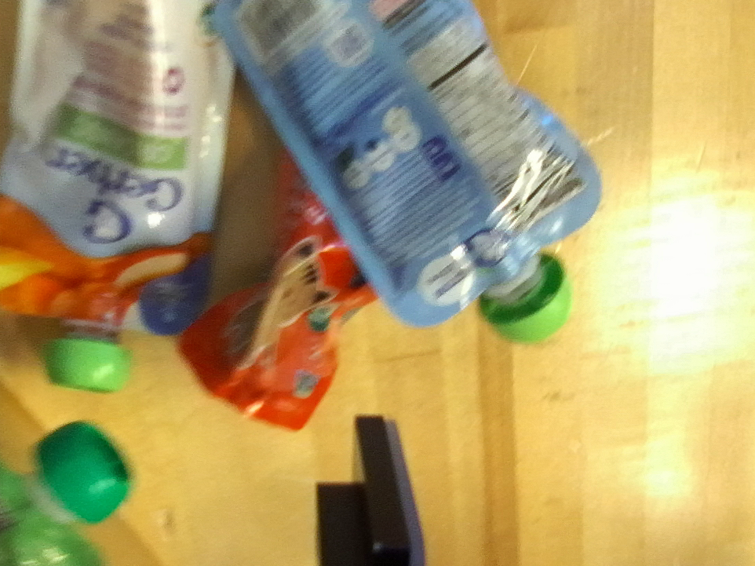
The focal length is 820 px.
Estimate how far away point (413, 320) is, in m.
0.284
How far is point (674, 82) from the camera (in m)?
0.299
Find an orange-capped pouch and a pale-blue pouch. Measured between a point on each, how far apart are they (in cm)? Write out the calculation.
Orange-capped pouch: pixel (261, 341), depth ≈ 27.5 cm
Pale-blue pouch: pixel (450, 170), depth ≈ 26.3 cm
Difference across the image ≈ 8.1 cm
Depth difference = 27.5 − 26.3 = 1.2 cm
Straight-line distance = √(difference across the image² + depth difference²) = √(8.1² + 1.2²) = 8.2 cm
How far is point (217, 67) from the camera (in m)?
0.273
